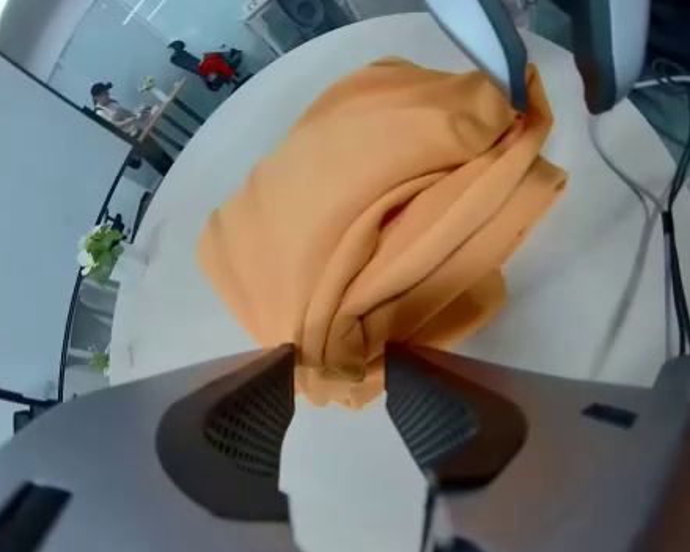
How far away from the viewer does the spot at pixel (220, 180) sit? Roughly 34.2 cm.
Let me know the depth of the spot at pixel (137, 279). The depth is 41.5 cm.
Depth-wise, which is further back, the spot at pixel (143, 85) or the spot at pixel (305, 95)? It would be the spot at pixel (143, 85).
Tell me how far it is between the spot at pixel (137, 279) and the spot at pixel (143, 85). Around 307.0 cm, point to point.
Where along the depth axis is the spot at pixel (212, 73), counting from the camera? 188.6 cm.
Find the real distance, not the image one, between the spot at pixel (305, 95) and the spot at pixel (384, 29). Somewhere around 16.6 cm.
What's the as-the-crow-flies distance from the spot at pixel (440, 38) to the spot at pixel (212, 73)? Roughly 312.6 cm in a straight line.
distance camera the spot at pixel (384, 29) Approximately 23.8 cm.
